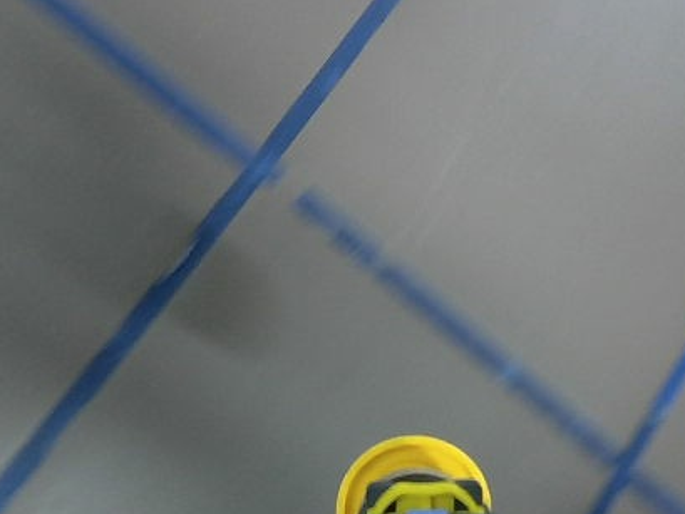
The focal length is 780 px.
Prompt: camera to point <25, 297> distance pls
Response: Maybe 312 mm.

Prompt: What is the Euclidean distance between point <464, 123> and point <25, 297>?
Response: ~203 mm

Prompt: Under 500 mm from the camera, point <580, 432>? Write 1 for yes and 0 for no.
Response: 1

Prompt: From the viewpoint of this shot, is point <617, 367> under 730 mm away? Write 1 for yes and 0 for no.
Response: 1

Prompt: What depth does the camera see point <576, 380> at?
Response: It's 359 mm away.

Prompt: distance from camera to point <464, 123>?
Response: Estimated at 359 mm.

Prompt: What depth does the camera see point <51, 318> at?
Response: Estimated at 313 mm.

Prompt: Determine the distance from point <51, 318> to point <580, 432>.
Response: Somewhere around 239 mm.

